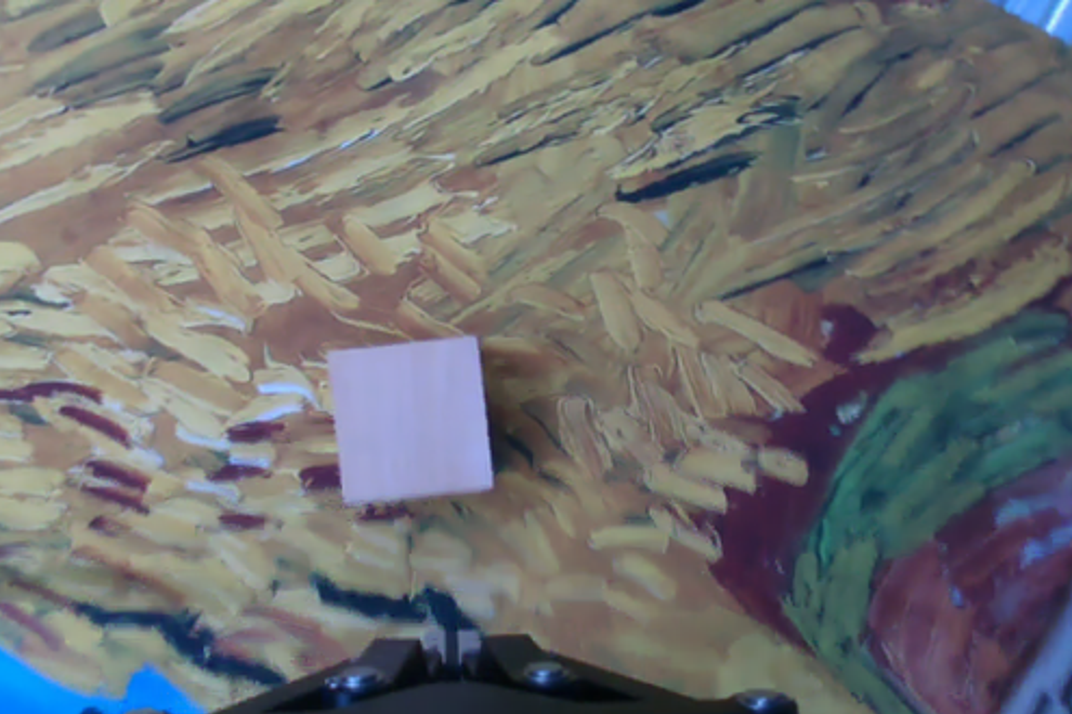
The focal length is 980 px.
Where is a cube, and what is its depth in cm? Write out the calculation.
Location: (408, 386)
Opposite edges: (402, 345), (419, 496)
Size in the image = sqrt((419 - 402)^2 + (496 - 345)^2) = 152 px
True size: about 6.2 cm
Depth = focal length * true size / size in the image = 980 * 6.2 / 152 = 40.0 cm
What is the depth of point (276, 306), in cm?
45.5
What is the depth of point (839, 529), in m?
0.464
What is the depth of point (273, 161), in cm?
45.2
